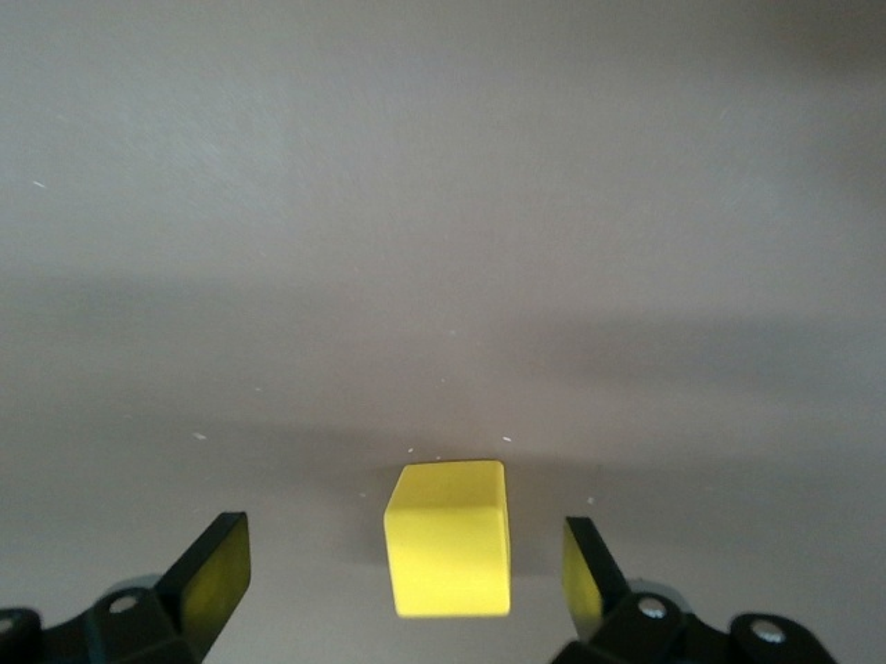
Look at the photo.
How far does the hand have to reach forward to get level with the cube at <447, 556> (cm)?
Close to 4.8cm.
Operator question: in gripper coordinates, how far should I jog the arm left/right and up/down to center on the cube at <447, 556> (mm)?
It's 12mm to the right and 36mm down in the gripper's frame.
